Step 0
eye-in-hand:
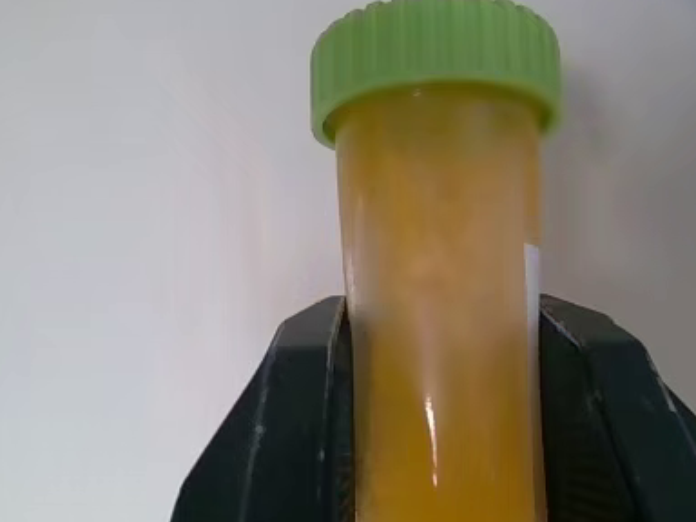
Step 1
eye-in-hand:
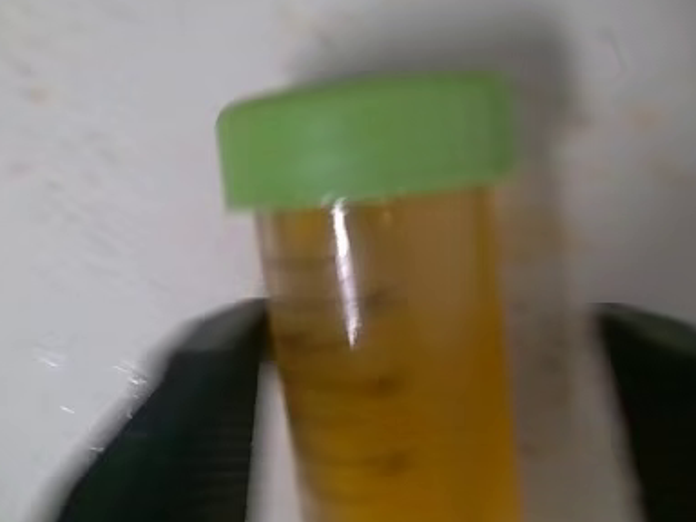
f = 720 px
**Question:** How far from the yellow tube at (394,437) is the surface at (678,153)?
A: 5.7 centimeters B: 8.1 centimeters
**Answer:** A

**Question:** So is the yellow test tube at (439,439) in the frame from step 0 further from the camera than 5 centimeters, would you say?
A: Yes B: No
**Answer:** A

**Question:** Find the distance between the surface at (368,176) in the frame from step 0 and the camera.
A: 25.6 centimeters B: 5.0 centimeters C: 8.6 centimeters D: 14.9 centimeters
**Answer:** C

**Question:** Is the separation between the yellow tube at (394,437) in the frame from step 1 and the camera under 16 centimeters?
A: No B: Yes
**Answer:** B

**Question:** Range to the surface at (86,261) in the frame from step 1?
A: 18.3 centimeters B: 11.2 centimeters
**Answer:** B

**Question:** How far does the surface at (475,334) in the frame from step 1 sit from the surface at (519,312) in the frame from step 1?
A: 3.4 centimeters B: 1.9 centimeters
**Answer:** B

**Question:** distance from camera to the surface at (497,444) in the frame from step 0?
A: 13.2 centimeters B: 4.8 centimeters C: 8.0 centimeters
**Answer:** C

